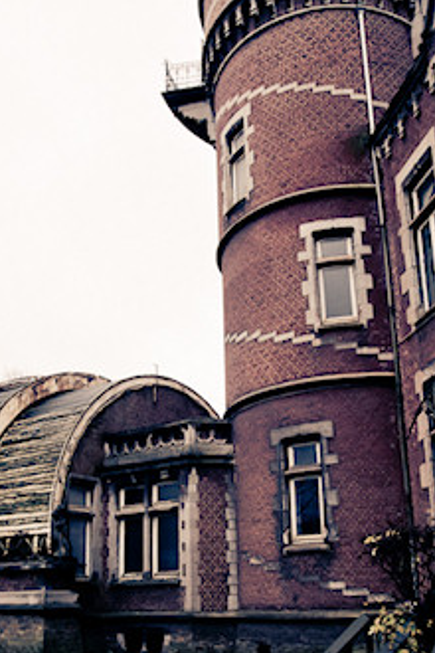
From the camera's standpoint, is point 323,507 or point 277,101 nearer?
point 323,507

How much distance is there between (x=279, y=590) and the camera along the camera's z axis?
13.7m

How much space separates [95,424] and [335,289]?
23.4 feet

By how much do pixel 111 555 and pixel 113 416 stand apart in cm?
347

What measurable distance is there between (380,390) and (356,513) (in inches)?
95.3

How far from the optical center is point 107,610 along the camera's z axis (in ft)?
54.4

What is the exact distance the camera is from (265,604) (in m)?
13.9

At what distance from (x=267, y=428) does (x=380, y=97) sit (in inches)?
306

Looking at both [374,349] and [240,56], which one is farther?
[240,56]

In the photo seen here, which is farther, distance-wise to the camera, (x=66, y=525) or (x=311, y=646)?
(x=66, y=525)

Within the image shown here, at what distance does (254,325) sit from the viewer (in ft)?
51.3

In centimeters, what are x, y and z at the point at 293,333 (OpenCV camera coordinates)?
(160, 16, 1479)

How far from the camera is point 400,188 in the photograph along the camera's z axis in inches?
521

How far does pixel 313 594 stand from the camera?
43.3 ft

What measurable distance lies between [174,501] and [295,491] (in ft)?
11.1

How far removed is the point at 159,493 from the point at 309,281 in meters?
6.12

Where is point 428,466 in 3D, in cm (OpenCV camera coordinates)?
(358, 237, 1189)

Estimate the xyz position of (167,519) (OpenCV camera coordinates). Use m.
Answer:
(-1.17, 4.52, 16.63)

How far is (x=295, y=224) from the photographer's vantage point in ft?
50.5

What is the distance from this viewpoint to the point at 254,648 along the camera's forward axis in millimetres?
13906

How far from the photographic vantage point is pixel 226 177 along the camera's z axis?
58.4 feet
